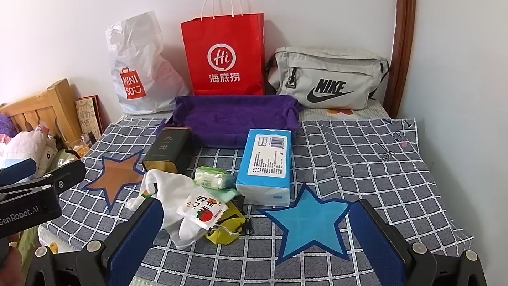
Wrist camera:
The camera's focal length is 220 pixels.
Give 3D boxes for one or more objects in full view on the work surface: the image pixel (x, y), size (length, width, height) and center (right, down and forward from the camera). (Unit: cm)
1. blue white box: [263, 178]; [14.4, 9.0, 5.7]; [2.5, 4.7, 41.5] cm

